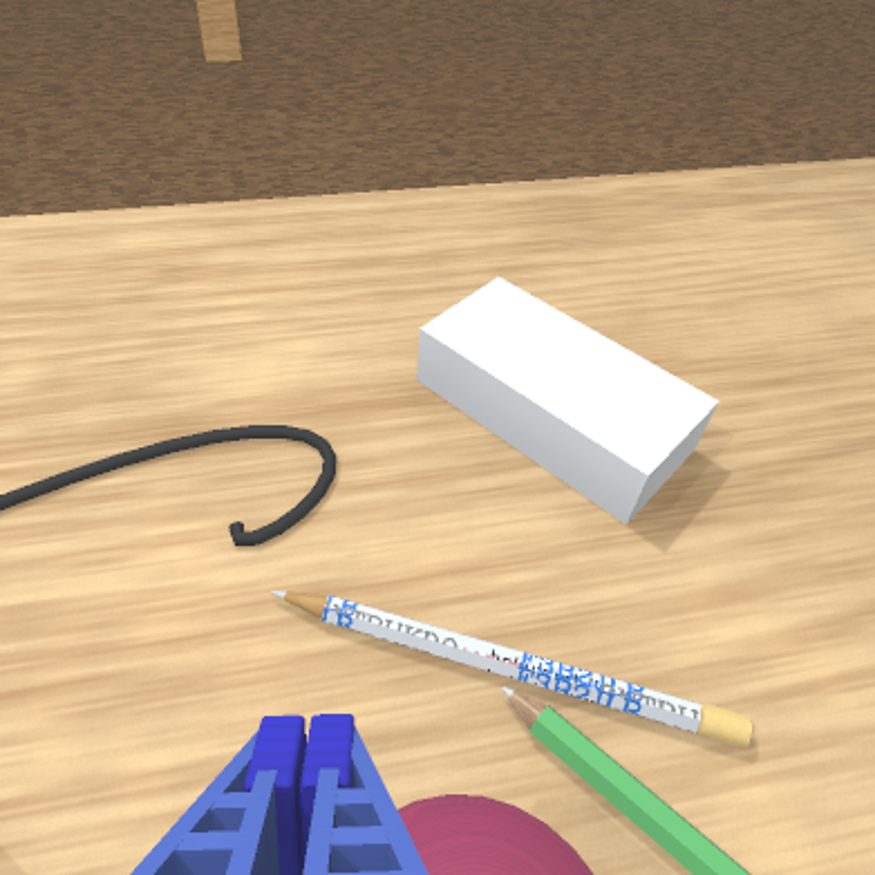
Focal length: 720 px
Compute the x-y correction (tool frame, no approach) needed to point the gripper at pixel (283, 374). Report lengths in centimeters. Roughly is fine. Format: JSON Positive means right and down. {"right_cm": -3, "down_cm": -3}
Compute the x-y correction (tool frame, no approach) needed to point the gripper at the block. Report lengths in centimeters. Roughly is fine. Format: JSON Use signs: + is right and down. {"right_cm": 8, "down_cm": -3}
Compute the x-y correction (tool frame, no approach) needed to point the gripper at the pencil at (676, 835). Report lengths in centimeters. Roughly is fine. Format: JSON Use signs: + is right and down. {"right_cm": 9, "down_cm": 7}
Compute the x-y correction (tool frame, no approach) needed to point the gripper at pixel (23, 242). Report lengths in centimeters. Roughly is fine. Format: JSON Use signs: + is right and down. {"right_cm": -17, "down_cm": -8}
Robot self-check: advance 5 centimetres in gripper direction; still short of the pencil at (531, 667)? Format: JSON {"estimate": true}
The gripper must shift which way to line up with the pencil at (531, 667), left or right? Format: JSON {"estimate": "right"}
